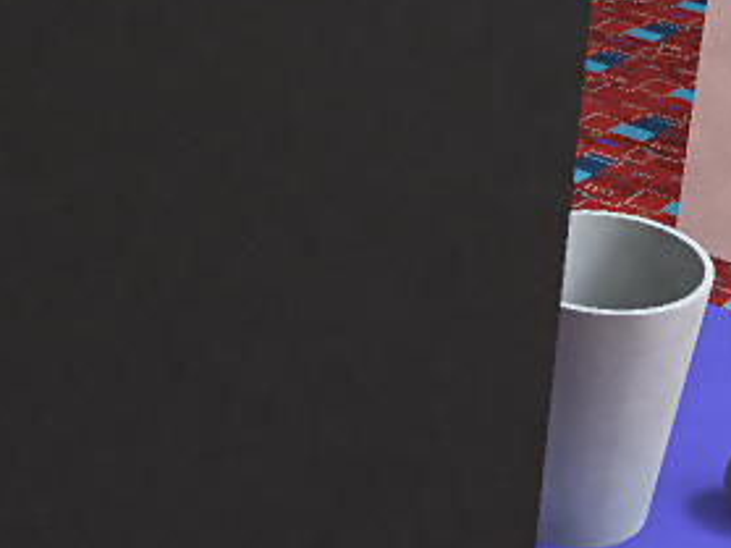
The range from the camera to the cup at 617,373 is 57.6 cm.
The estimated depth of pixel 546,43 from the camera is 38.9 cm.
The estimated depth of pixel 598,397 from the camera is 58.2 cm.
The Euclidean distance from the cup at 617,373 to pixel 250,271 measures 21.4 cm.
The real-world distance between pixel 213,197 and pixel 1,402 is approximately 6.5 cm.
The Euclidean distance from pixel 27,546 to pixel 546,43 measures 16.6 cm.
